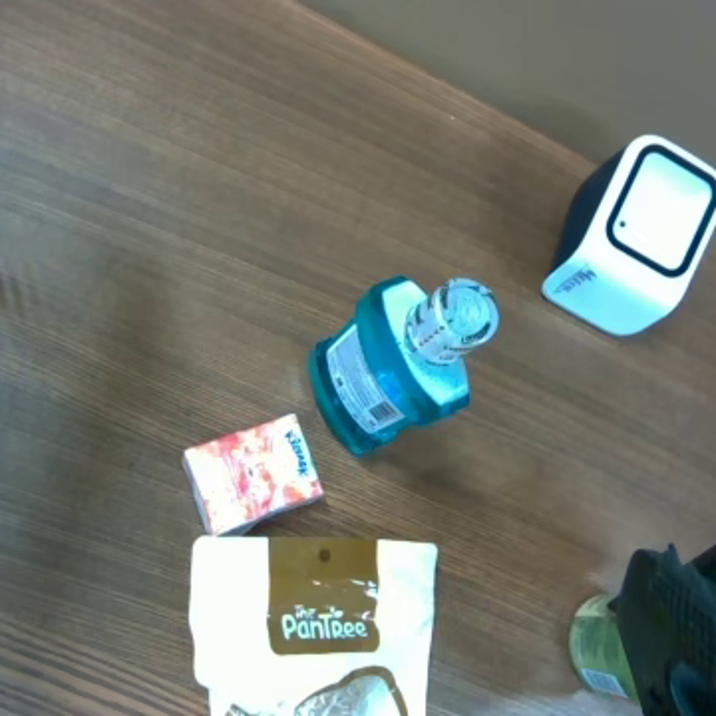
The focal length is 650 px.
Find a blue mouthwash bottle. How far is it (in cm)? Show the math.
Pixel: (388, 368)
Edge pixels: (375, 287), (436, 419)
Apparent span = √((436 − 375)² + (419 − 287)²) = 145 px
Physical span ≈ 7.2 cm
Distance = focal length × physical span ÷ apparent span = 650 × 7.2 ÷ 145 = 32.3 cm
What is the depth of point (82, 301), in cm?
41.5
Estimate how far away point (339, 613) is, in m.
0.371
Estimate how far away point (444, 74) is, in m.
0.557
